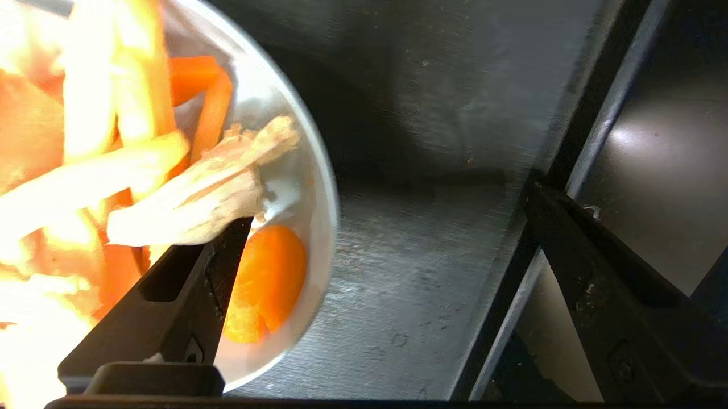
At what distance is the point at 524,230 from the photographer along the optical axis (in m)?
0.140

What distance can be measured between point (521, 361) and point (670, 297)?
4.05 inches

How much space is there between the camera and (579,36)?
0.117 meters

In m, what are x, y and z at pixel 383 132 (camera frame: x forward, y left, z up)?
(0.129, -0.006, 0.026)

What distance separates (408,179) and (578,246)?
0.198 ft

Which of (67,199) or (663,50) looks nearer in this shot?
(67,199)

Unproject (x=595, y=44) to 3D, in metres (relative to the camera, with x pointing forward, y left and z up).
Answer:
(0.118, -0.075, 0.053)

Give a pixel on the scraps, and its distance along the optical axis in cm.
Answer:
(267, 279), 11.5 cm

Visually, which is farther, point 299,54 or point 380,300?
point 380,300

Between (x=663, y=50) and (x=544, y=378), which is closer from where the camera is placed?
(x=663, y=50)

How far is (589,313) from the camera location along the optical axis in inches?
3.44

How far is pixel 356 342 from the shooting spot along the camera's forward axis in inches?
6.10

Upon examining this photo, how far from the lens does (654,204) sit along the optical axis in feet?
0.463

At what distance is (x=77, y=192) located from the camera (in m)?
0.089

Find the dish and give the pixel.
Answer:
(319, 227)

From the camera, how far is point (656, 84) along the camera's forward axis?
12.7 cm

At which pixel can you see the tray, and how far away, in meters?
(426, 273), 0.145 meters

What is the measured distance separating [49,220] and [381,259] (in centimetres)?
10.1

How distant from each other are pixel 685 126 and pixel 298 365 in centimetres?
17.9

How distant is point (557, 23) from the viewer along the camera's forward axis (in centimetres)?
11.6
